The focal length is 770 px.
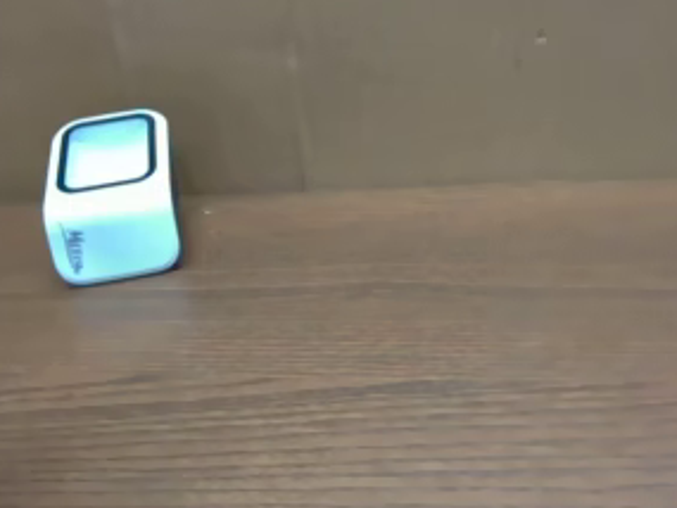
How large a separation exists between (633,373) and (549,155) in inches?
9.89

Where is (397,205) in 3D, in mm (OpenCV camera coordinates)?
(47, -39, 610)

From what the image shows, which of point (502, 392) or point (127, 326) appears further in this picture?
point (127, 326)

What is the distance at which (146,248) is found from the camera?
1.776 ft

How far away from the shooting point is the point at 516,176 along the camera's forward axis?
2.035ft

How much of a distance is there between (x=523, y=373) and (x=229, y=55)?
1.174 feet

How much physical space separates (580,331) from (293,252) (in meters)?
0.21

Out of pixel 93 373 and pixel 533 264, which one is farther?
pixel 533 264

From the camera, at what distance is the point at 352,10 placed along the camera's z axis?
0.58 m

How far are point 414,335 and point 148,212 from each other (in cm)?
20.8

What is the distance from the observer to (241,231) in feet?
1.98

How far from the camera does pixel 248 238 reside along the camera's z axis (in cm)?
58.9

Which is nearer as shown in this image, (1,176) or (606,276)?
(606,276)

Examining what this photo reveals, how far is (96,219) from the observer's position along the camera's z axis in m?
0.53

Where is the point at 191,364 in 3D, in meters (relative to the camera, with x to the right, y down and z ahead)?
(-0.086, 0.064, 0.450)

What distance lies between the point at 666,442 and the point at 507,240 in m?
0.21

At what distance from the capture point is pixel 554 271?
19.45 inches

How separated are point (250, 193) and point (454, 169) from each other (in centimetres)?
17.6

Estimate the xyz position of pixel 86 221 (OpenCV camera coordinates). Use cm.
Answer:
(-17.4, -2.2, 52.8)

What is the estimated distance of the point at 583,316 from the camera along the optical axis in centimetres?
44.5

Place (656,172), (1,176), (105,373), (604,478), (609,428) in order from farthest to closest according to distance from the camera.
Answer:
(1,176) > (656,172) > (105,373) > (609,428) > (604,478)

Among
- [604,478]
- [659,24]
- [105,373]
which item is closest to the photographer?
[604,478]

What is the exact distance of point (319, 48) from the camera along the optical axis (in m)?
0.60
